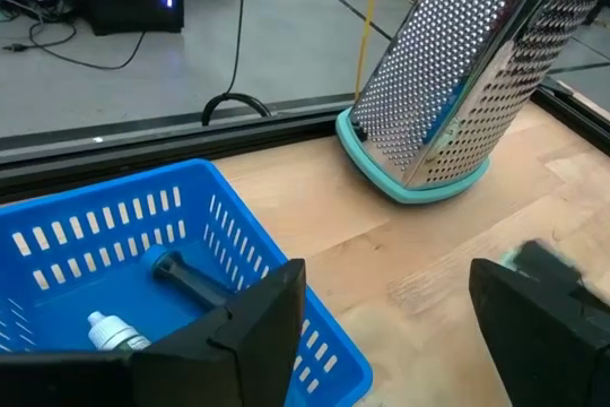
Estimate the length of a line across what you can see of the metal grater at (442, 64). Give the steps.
Physical size ≈ 11.7 cm
Endpoints: (396, 33), (516, 114)
Apparent size = √((516 − 396)² + (114 − 33)²) = 145 px
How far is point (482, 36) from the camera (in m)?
0.220
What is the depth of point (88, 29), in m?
1.859
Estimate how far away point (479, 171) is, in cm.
36.0
